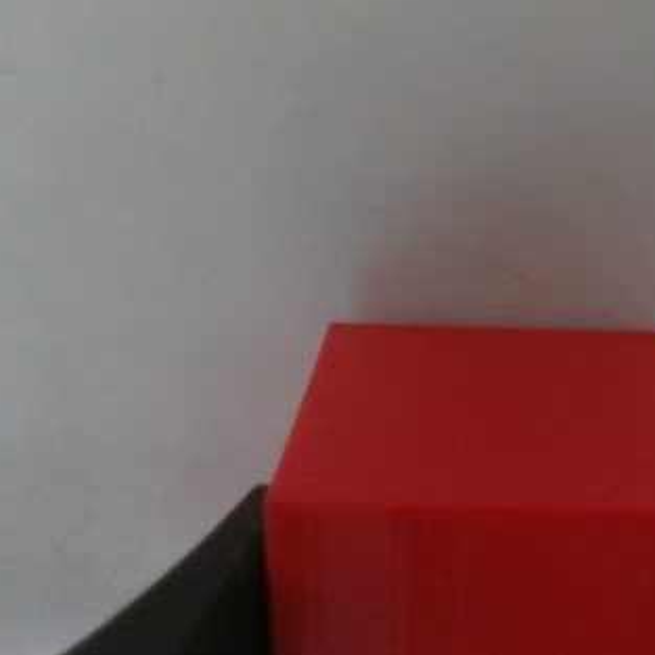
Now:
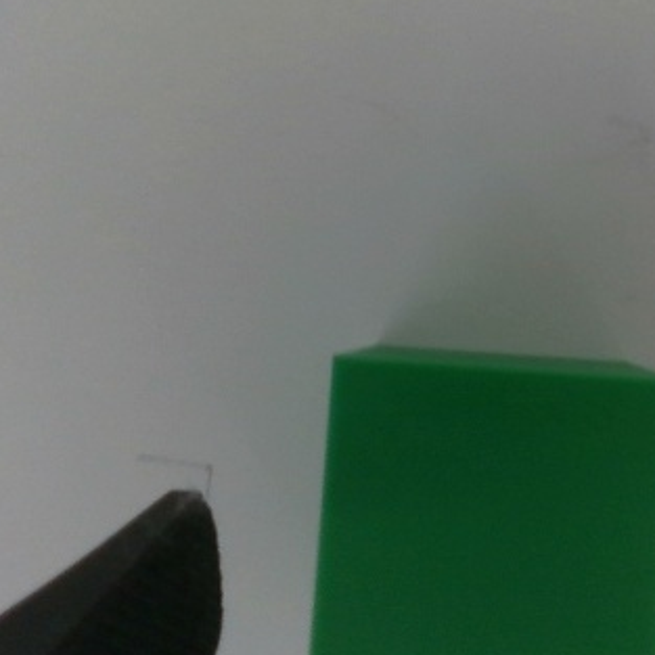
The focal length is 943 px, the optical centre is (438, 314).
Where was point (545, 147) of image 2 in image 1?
out of view
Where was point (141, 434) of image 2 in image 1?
out of view
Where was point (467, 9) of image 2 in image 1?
out of view
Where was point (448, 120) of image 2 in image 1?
out of view
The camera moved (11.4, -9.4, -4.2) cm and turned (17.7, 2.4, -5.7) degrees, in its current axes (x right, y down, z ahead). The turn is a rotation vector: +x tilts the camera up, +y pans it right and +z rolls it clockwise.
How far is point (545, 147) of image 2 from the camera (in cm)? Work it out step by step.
Match in image 1: out of view, so can't triangulate
Depth ≈ 18.0 cm
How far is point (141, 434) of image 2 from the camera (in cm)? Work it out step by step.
Match in image 1: out of view, so can't triangulate
Depth ≈ 18.0 cm
